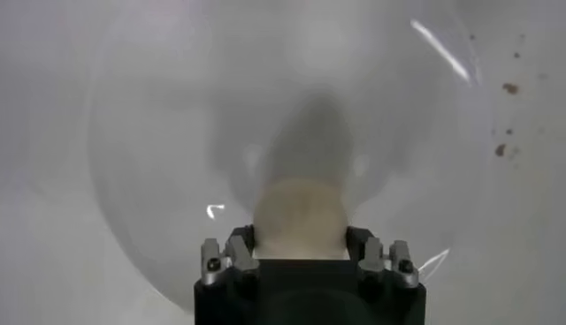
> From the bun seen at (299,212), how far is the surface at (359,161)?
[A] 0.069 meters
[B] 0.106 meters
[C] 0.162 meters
A
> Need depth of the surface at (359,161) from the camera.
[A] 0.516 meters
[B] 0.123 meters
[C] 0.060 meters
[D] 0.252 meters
D
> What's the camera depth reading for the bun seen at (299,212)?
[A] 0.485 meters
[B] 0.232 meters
B
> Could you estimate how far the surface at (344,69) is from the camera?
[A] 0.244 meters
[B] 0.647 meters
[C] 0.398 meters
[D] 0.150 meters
A
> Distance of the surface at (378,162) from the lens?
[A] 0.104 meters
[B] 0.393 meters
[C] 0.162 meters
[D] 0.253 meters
D
